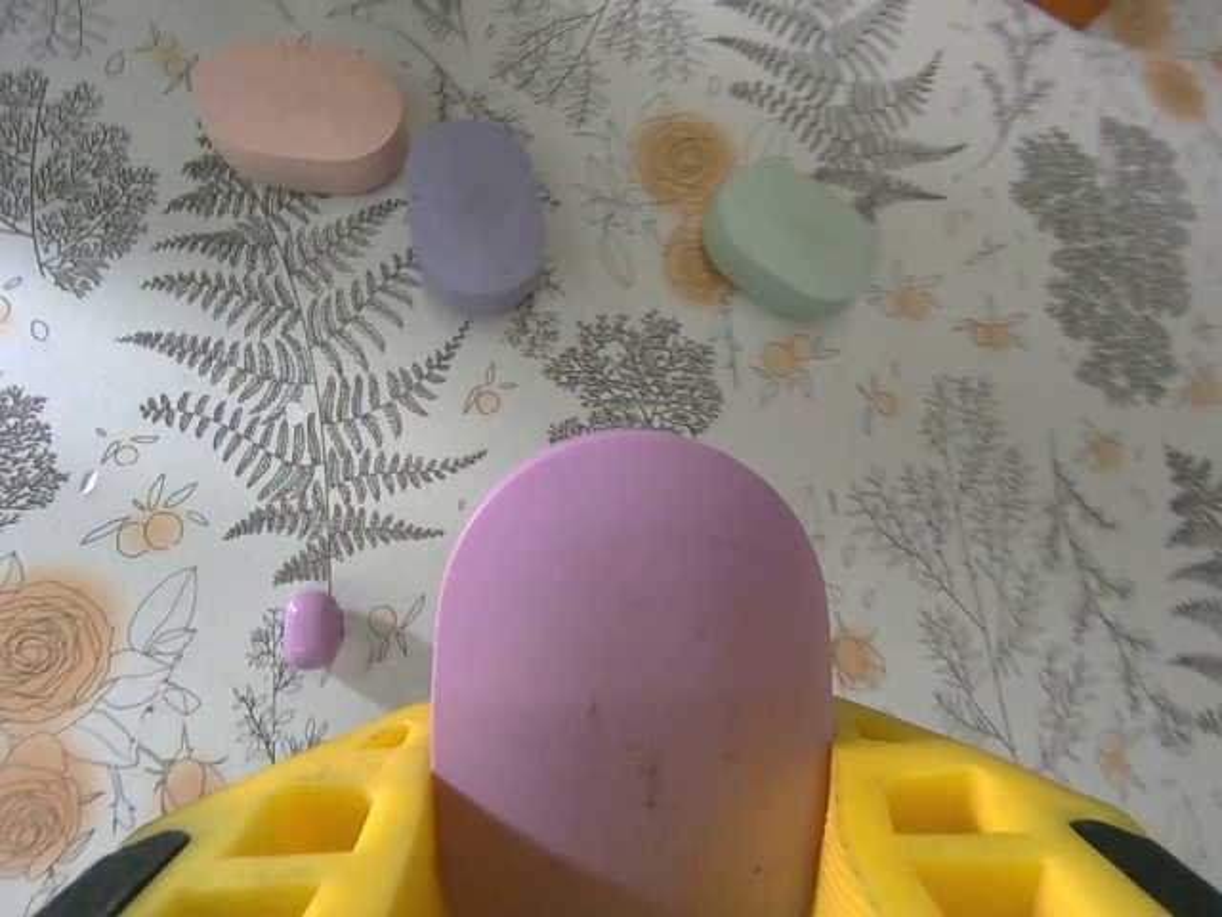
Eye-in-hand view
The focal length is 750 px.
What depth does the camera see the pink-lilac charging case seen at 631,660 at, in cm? 7.0 cm
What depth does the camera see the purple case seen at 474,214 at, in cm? 22.3 cm
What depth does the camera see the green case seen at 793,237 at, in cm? 24.5 cm
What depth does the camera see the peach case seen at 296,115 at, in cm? 22.1 cm
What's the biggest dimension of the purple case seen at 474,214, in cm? 6.1 cm
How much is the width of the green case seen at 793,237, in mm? 57 mm
